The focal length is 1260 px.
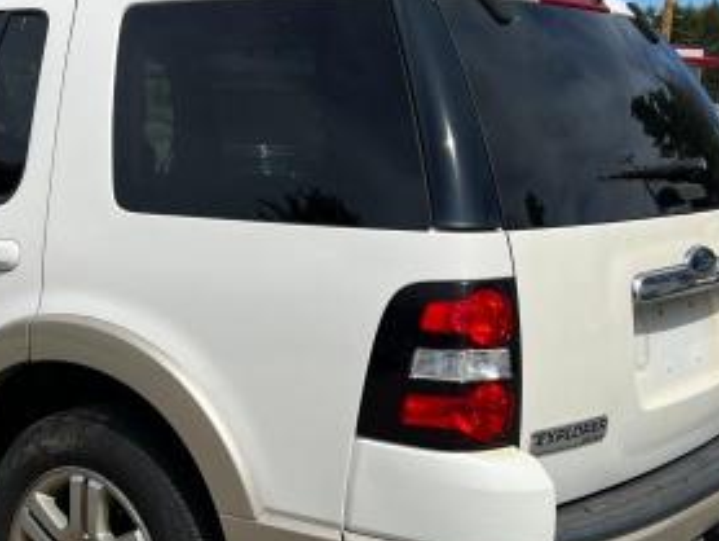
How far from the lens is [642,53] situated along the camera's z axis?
342 centimetres

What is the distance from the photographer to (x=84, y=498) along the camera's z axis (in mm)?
3049

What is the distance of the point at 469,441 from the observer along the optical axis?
8.38 feet

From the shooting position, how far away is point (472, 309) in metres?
2.54

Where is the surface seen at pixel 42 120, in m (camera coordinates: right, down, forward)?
(-0.82, -0.39, 3.19)

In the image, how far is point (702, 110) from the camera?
11.8 ft

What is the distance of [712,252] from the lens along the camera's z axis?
331 cm

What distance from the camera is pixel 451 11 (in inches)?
110

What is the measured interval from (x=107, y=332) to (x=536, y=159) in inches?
41.4

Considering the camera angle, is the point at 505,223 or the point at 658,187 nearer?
the point at 505,223

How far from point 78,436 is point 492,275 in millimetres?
1128

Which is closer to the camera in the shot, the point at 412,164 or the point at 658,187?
the point at 412,164

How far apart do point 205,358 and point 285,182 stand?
43 centimetres

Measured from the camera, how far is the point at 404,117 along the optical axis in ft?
8.69

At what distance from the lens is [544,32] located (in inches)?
119

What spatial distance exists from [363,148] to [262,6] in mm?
478

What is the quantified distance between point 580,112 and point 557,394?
0.71 meters

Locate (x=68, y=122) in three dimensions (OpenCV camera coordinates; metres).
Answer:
(-0.74, -0.38, 3.13)

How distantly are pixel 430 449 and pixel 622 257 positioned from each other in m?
0.69

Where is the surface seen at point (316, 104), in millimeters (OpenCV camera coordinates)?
(-95, -363, 2763)

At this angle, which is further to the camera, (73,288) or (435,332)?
(73,288)
